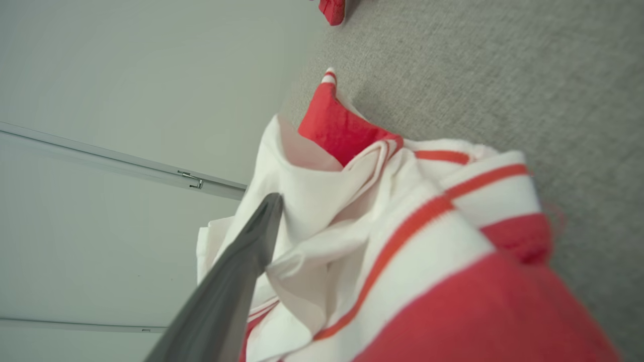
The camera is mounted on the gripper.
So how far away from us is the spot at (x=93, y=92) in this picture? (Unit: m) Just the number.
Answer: 0.559
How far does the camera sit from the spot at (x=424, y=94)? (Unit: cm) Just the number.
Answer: 10.7
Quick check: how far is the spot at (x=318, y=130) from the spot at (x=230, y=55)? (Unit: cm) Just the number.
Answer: 57.2
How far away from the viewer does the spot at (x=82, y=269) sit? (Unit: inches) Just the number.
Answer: 33.3
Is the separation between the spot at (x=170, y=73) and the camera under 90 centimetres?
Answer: Yes
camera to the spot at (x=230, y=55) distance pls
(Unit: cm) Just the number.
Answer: 57.7
